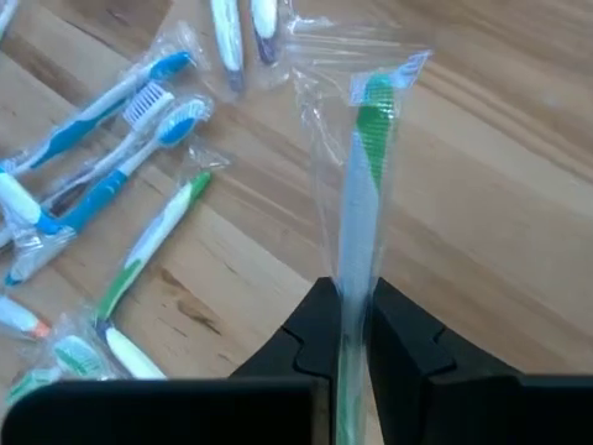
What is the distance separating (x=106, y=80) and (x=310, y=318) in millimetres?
242

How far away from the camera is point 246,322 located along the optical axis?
0.673 feet

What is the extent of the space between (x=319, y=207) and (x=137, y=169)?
114 millimetres

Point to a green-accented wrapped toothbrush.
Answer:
(357, 199)

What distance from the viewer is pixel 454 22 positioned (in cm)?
17.5

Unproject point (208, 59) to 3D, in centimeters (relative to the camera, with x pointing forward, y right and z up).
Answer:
(22.4, -4.9, 9.0)

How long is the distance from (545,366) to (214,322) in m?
0.154

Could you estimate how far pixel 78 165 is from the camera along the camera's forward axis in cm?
25.8

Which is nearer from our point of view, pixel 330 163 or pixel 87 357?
pixel 330 163

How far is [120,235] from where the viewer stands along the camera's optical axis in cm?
23.9

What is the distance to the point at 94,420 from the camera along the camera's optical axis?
3.6cm

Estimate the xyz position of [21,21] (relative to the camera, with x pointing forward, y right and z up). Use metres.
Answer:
(0.295, -0.197, 0.144)

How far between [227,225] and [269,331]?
5.9cm

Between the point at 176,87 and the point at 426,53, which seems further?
the point at 176,87

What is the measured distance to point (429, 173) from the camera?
6.88 inches

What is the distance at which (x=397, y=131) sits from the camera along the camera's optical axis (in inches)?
7.15

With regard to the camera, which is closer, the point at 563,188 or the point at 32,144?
the point at 563,188

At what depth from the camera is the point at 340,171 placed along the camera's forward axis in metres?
0.191
